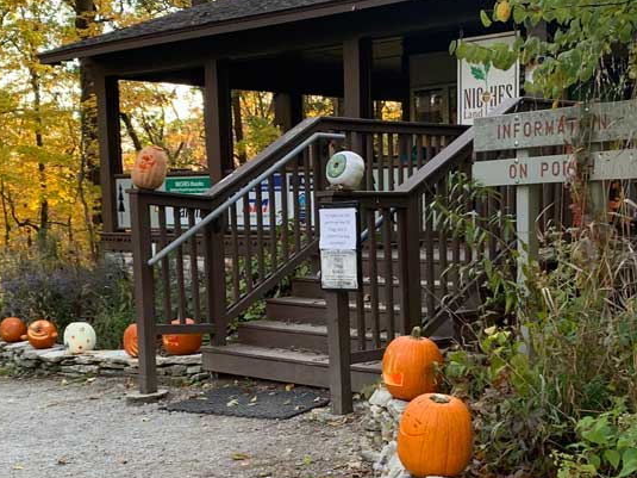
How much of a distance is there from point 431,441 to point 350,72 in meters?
8.10

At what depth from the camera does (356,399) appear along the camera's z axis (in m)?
6.13

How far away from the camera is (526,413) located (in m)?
3.66

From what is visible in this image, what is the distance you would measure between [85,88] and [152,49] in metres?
5.70

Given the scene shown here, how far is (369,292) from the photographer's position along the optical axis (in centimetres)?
697

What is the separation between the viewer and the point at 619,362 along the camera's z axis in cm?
359

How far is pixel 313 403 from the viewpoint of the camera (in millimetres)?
6347

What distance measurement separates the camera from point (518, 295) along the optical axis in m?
4.15

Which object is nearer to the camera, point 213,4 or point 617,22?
point 617,22

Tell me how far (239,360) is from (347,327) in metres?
1.60

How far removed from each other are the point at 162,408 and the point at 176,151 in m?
19.9

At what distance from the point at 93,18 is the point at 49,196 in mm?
3824

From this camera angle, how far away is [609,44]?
13.5 ft

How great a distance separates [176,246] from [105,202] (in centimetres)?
714

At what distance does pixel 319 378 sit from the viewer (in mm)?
6712

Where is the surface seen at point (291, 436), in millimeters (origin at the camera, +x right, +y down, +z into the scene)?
(-172, 1242, 5691)

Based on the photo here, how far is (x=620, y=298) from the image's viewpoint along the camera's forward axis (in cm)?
387

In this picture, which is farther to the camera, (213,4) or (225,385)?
(213,4)

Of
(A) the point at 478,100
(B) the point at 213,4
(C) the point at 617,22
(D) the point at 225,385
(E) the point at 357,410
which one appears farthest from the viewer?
(B) the point at 213,4

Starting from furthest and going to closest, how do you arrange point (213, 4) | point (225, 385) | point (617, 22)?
point (213, 4), point (225, 385), point (617, 22)

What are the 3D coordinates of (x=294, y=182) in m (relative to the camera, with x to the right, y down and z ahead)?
(-0.18, -0.43, 7.54)

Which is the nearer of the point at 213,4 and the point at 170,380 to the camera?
the point at 170,380

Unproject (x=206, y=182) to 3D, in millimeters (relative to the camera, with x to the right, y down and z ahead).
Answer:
(-1621, -783, 13762)
